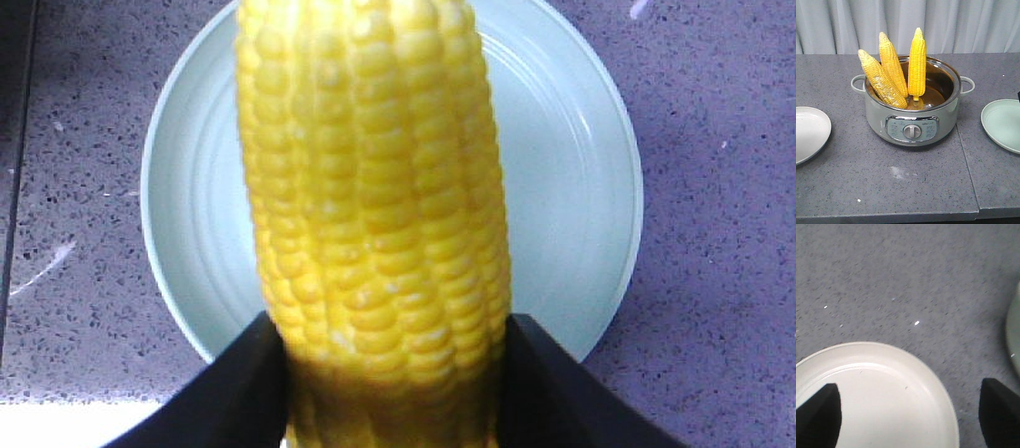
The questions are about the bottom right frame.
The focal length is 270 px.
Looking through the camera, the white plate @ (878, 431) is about 11 inches away.
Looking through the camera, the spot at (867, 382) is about 12 inches away.
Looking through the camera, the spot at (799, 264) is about 16 inches away.
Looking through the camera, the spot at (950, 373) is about 13 inches away.
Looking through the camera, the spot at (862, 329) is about 14 inches away.
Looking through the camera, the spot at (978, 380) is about 13 inches away.
